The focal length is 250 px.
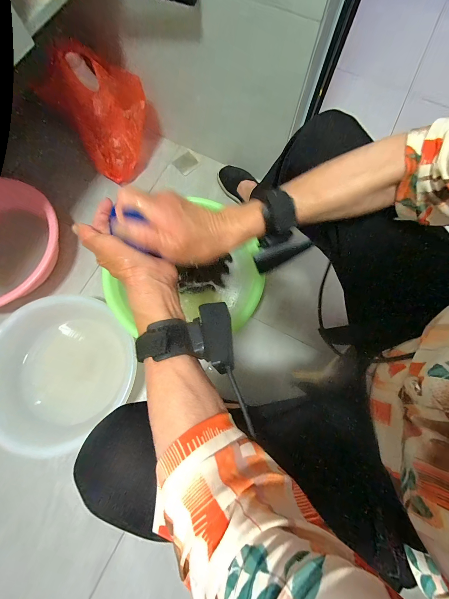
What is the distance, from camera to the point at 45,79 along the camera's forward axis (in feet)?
1.917

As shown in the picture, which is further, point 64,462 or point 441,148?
point 64,462

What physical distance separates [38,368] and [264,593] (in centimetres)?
68.6

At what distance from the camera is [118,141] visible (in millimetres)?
696

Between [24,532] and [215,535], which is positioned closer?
[215,535]

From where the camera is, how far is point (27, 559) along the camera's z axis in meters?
0.516

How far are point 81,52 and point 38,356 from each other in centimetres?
72.1

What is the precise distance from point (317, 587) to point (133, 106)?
0.884 meters

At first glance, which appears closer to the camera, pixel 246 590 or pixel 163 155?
pixel 246 590

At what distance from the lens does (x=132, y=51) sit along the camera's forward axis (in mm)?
572

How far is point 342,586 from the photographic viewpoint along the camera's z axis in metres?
0.106

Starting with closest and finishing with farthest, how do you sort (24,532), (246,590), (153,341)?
(246,590) < (153,341) < (24,532)

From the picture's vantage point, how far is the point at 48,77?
585 mm

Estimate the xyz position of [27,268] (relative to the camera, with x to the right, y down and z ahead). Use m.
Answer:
(-0.575, -0.092, 0.730)

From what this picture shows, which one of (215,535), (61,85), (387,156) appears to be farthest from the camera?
(61,85)

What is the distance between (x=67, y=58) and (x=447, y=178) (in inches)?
31.36

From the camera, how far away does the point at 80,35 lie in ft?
1.815

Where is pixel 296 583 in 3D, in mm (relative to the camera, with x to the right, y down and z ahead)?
(33, 129, 114)

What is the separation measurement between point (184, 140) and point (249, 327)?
0.612m

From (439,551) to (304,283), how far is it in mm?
554

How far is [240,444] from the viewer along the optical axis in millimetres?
200

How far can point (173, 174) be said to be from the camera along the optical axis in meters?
0.795

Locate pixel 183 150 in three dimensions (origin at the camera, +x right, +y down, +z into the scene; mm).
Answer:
(-132, -480, 808)
